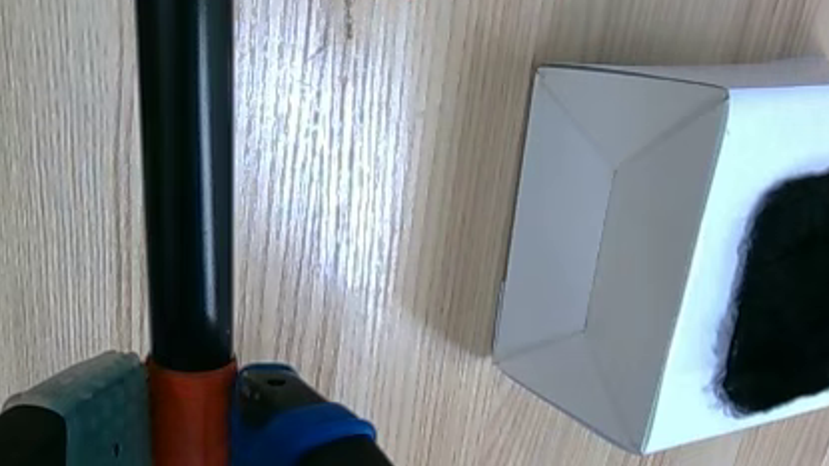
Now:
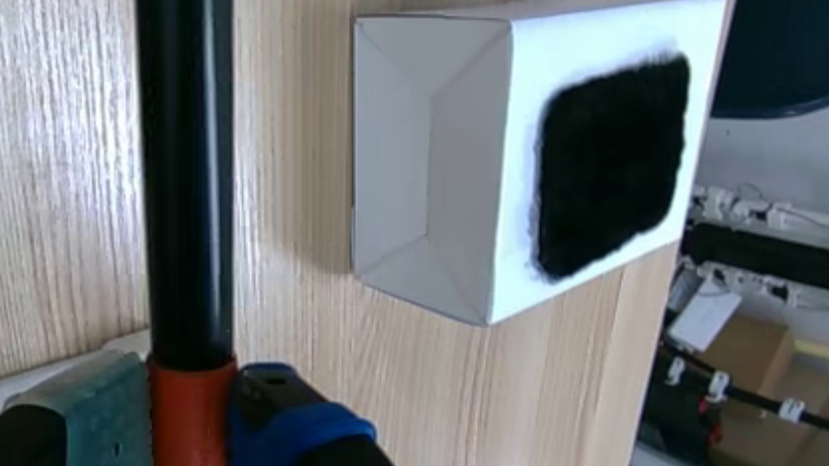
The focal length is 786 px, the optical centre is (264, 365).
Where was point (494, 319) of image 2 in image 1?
[652, 447]
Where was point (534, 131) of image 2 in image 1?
[742, 226]
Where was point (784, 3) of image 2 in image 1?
out of view
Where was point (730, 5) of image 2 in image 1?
out of view
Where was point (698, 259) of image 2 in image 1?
out of view
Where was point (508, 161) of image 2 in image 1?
[699, 260]
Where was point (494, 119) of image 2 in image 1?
[688, 206]
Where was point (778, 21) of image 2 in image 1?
out of view
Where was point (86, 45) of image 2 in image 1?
hidden
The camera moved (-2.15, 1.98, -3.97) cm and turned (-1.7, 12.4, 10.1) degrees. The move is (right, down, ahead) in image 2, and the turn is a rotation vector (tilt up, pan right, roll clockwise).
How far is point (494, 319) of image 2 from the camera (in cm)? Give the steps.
Match in image 1: (652, 447)
Lens distortion: small
Corrected for the turn = (652, 447) rotated by (1.7, -12.4, -10.1) degrees = (464, 369)
Parallax in y = 369 − 319 = 50 px
Pixels from centre = 369 − 365 = 4 px
Depth = (focal length × move down − pixels from centre × move ahead) ÷ parallax = (786 × 1.98 − 4 × (-3.97)) ÷ 50 = (1556.28 − (-15.88)) ÷ 50 = 1572.16 ÷ 50 = 31.4 cm
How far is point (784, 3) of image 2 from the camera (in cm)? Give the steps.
Match in image 1: out of view, so can't triangulate
Depth by eye ≈ 50.8 cm
